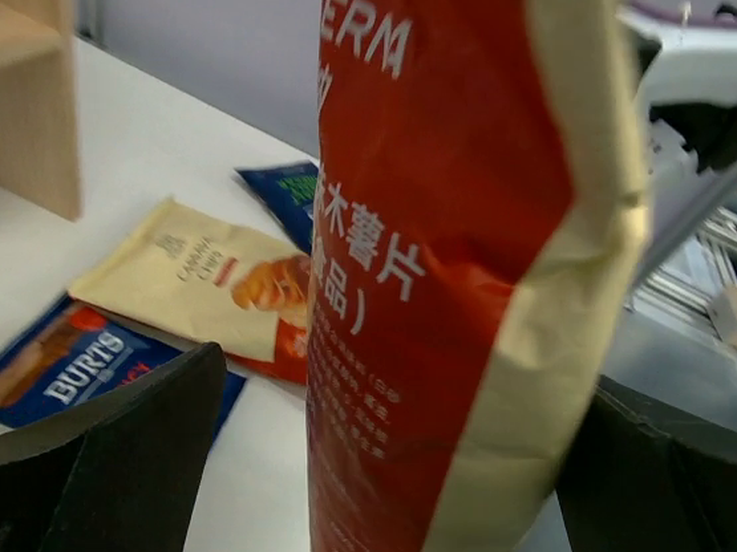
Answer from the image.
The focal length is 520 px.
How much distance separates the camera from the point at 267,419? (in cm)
49.5 cm
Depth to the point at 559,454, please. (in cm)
10.0 cm
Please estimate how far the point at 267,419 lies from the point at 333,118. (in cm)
43.6 cm
